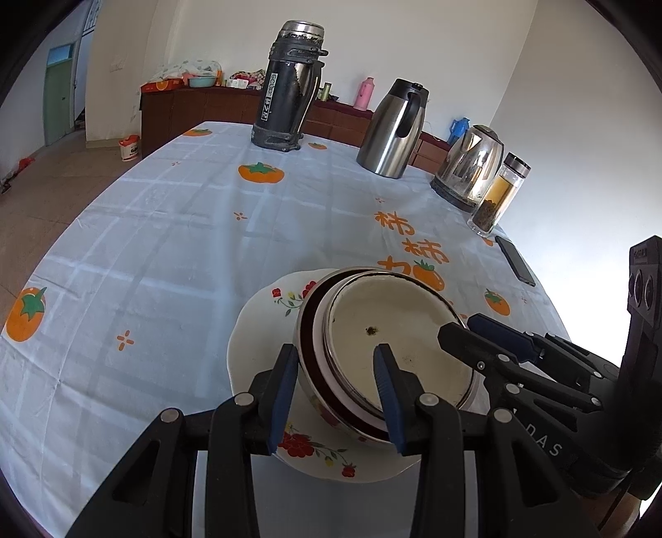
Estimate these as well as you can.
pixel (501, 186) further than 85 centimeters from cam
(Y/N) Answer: N.
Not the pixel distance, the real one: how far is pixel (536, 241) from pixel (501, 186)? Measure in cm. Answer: 153.0 centimeters.
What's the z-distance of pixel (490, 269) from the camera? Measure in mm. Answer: 430 millimeters.
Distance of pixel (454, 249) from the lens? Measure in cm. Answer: 42.8 centimeters.
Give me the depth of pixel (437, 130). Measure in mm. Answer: 2165 millimeters.
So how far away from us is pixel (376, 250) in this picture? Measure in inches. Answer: 13.8 inches.
